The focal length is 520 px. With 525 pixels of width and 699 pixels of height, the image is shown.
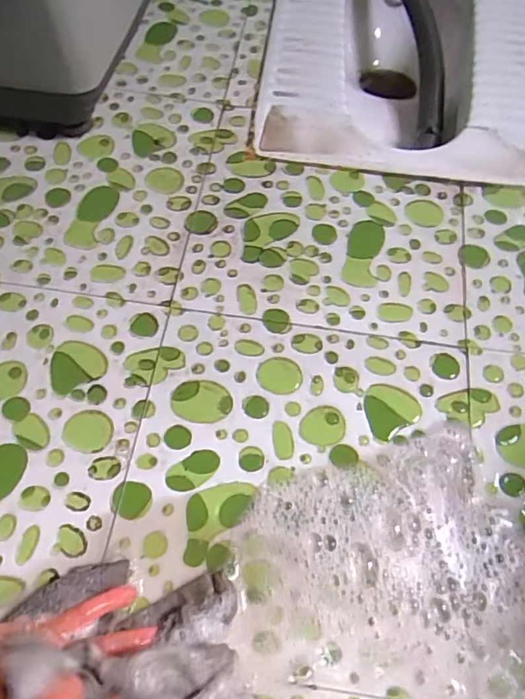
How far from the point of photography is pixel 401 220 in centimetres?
58.1

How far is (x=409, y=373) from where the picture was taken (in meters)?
0.50

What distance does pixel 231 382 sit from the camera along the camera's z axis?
49.9 cm

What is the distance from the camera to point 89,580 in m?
0.41

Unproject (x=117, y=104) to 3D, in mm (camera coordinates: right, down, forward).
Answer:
(-182, -308, 651)

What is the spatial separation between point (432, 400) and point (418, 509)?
0.10 meters

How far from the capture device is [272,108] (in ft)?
2.19

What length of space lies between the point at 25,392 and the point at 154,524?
17.3 cm

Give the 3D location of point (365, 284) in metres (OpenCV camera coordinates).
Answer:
(0.108, -0.068, 0.544)

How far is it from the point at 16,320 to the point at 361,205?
1.273 ft

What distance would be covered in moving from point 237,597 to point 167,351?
22.6cm

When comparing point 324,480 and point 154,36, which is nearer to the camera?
point 324,480

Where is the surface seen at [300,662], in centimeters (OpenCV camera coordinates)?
(2.9, 23.6, 40.4)

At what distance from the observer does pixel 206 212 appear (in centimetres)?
58.9

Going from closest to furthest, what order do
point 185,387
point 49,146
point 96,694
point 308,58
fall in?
point 96,694
point 185,387
point 49,146
point 308,58

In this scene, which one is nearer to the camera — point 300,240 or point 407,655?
point 407,655

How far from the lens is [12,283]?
0.54m

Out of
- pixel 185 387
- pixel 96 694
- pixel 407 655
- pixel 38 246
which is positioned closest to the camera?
pixel 96 694

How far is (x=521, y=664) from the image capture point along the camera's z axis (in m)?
0.40

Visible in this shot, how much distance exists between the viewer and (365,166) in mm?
619

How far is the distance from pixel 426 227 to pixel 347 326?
16.0 centimetres

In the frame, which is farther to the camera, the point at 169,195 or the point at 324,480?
the point at 169,195

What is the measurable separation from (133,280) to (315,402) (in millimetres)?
227
